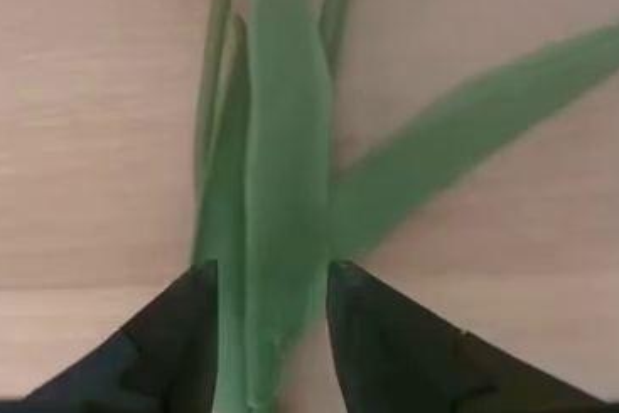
Planning a pinch grasp: is the green leaf at (495,107) narrower than the 40 mm finger gap? Reply YES or NO. -> YES
How big is the green leaf at (495,107) along its longest side? -> My estimate is 72 mm.
